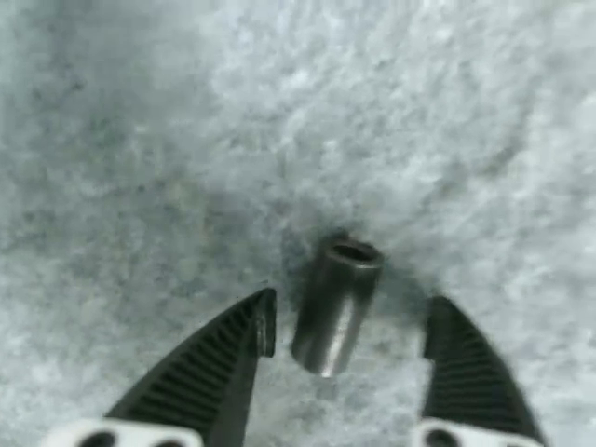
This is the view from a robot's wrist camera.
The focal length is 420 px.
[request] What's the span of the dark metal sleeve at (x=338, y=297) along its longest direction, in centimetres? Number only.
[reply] 3.8
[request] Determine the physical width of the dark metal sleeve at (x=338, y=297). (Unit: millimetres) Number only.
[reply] 18
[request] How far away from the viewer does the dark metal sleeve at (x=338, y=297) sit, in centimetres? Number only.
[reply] 10.9
